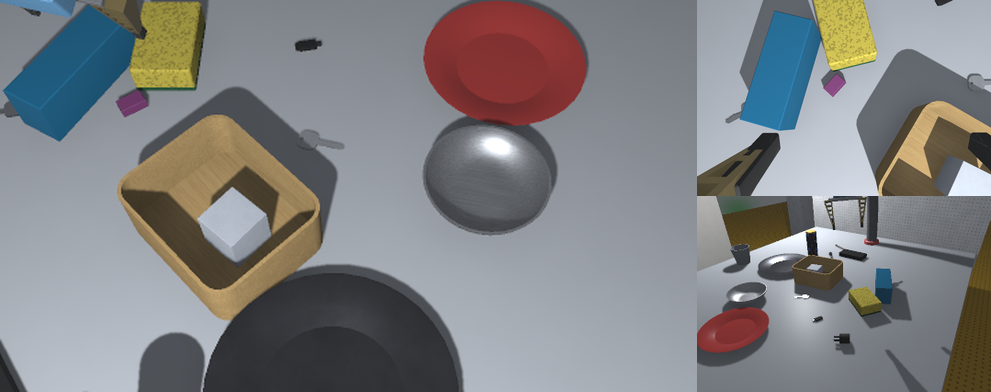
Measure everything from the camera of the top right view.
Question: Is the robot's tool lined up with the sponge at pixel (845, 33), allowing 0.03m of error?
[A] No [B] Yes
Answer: [A]

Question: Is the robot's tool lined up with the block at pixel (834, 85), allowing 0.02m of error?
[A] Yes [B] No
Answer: [B]

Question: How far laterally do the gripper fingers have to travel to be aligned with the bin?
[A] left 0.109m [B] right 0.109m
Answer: [B]

